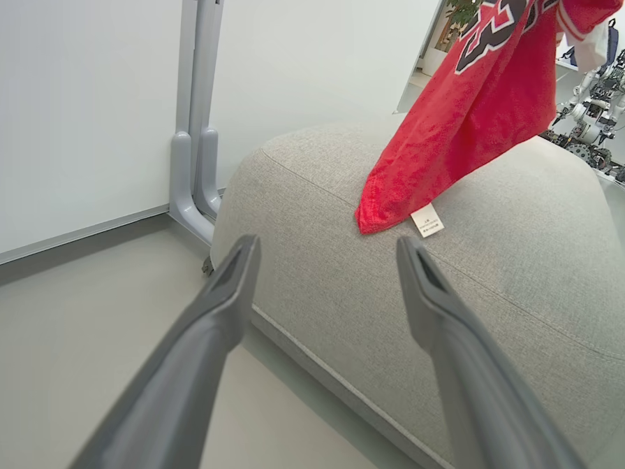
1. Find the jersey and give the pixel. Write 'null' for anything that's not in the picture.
x=472, y=113
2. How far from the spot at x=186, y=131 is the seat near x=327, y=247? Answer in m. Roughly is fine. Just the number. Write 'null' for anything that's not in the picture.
0.46
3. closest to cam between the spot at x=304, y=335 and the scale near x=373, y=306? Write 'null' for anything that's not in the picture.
null
